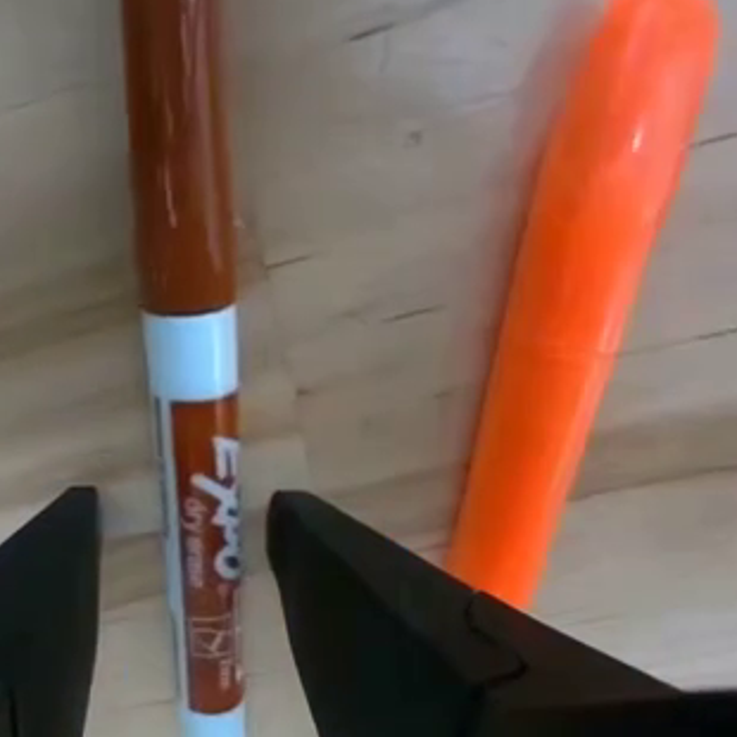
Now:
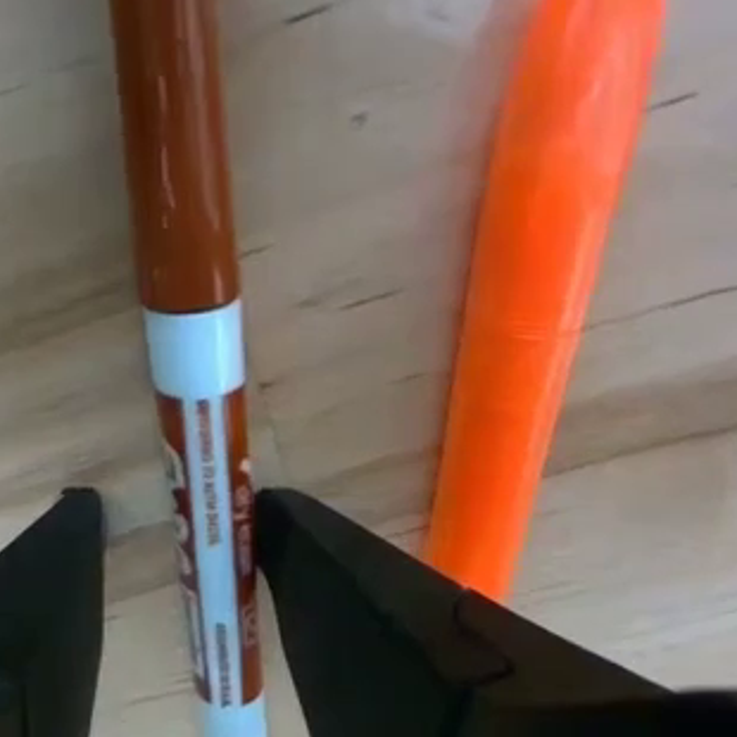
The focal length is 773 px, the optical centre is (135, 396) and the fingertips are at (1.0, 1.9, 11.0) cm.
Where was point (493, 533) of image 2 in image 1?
[517, 550]
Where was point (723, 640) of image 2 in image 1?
out of view
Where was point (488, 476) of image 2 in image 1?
[512, 492]
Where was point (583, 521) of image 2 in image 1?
[602, 548]
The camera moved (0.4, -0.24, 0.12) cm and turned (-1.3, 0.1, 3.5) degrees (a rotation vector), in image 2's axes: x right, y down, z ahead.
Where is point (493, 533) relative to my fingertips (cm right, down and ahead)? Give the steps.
In image 1: (517, 550)
Lens distortion: small
Corrected for the turn = (517, 550) rotated by (1.3, -0.1, -3.5) degrees = (522, 508)
Parallax in x = 522 − 493 = 29 px
Pixels from centre = 522 − 135 = 387 px
Depth = (focal length × move right − pixels from centre × move ahead) / parallax = (773 × 0.4 − 387 × 0.12) / 29 = (309.2 − 46.44) / 29 = 262.76 / 29 = 9.1 cm
Right of the camera = (x − centre x) × depth / focal length = (493 − 135) × 9.1 / 773 = 4.2 cm
Down from the camera = (y − centre y) × depth / focal length = (533 − 396) × 9.1 / 773 = 1.6 cm
Offset = (right, down, depth) − fingertips = (4.2, 1.6, 9.1) − (1.0, 1.9, 11.0) = (3.2, -0.3, -1.9) cm
Between the fingers? maybe
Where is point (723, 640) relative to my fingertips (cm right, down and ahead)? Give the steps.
In image 1: out of view, so can't triangulate
Depth by eye ≈ 11.1 cm
Right of the camera ≈ 8.6 cm
Down from the camera ≈ 3.6 cm
Offset = (right, down, depth) − fingertips = (8.6, 3.6, 11.1) − (1.0, 1.9, 11.0) = (7.6, 1.7, 0.1) cm
Between the fingers? no
